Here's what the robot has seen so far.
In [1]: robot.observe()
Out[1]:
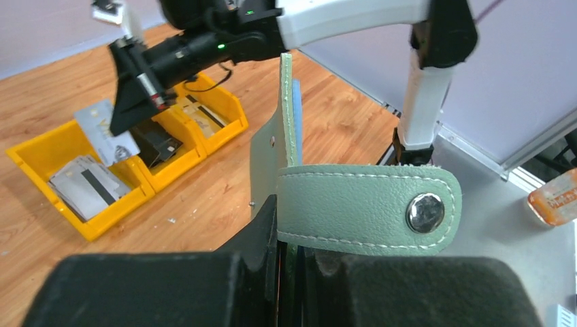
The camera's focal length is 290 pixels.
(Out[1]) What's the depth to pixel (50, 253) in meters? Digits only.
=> 0.442
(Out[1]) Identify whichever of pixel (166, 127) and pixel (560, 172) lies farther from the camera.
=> pixel (560, 172)
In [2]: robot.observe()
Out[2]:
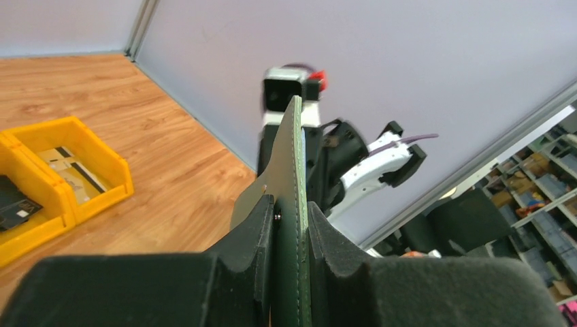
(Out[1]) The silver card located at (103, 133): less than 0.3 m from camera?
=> no
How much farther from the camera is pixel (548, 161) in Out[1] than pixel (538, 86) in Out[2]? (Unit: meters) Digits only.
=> 1.475
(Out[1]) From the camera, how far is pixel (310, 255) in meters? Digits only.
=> 0.082
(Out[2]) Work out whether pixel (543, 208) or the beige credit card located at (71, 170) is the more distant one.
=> pixel (543, 208)
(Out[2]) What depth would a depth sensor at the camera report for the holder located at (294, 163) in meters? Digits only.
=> 0.123
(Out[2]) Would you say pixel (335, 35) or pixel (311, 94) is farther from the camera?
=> pixel (335, 35)
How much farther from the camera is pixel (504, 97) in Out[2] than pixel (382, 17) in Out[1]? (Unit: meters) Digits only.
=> 0.360
